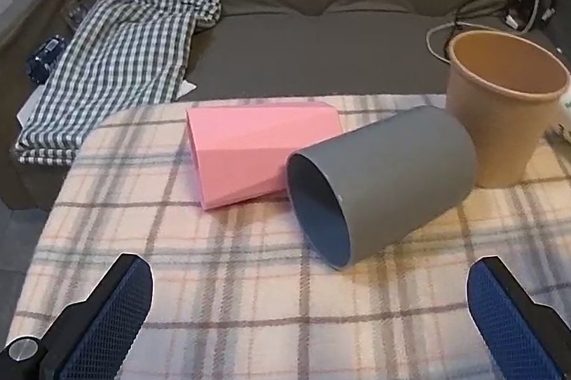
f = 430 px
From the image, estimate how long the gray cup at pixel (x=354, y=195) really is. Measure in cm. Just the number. 11.8
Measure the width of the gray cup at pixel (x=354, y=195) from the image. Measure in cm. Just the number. 6.6
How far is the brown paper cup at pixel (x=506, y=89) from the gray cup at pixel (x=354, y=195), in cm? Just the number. 11.7
